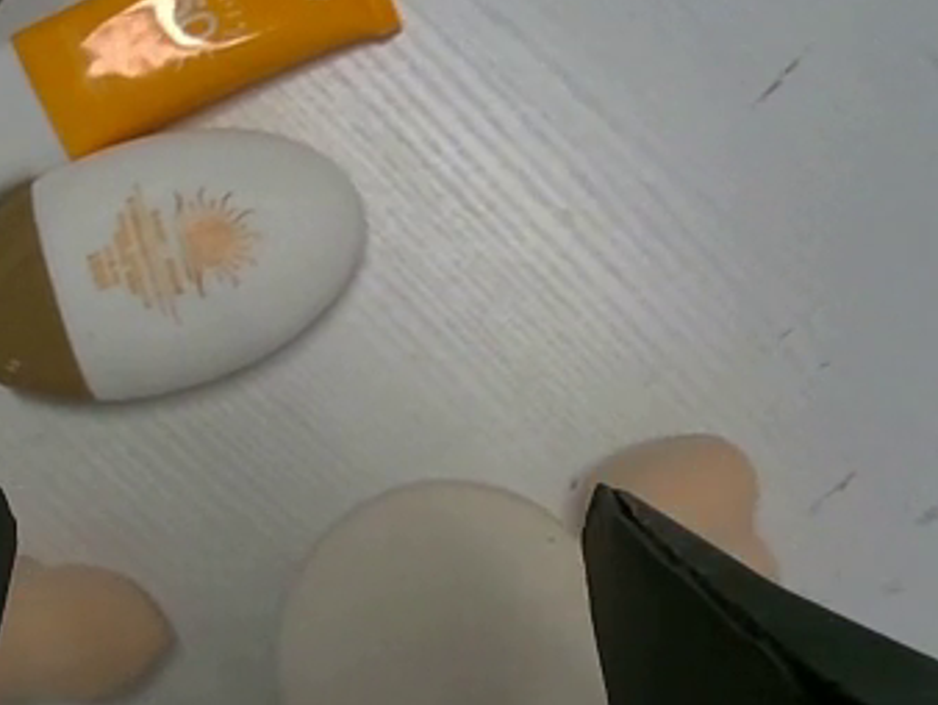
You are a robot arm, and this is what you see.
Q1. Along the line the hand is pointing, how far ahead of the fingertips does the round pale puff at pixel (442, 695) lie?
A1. around 3.5 centimetres

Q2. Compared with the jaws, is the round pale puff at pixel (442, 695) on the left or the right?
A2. right

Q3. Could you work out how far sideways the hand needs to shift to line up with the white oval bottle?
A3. left 3.8 centimetres

